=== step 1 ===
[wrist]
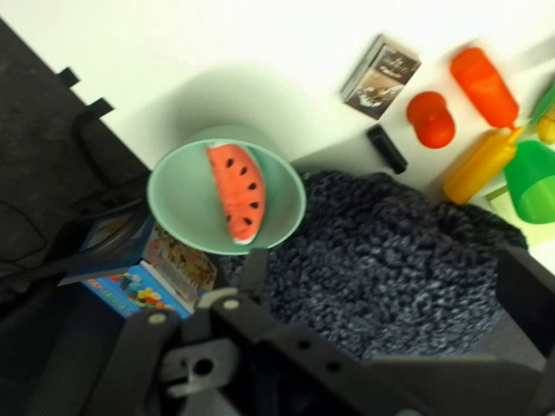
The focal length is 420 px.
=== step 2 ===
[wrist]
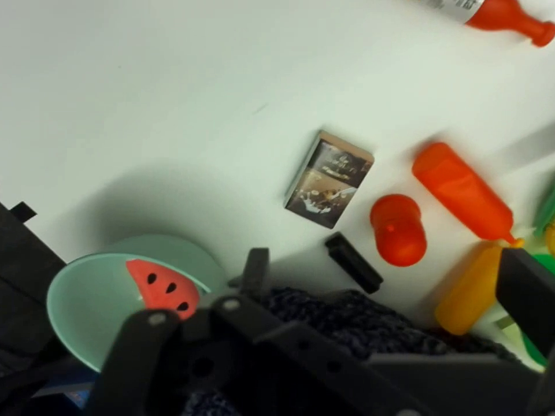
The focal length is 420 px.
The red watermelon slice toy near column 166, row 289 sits 15.8 in from the camera.
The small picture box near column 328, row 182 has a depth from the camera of 13.8 in.
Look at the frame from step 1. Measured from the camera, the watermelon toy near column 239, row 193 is 19.2 in away.
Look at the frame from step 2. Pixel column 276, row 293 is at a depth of 15.8 in.
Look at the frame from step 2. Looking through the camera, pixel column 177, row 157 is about 15.0 in away.
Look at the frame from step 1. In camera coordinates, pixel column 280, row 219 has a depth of 19.9 in.
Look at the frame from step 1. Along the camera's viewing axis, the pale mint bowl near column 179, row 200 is 19.6 in out.
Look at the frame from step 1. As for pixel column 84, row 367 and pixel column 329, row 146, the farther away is pixel column 84, row 367.
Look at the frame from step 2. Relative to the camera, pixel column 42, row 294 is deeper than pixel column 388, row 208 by 51.1 in.
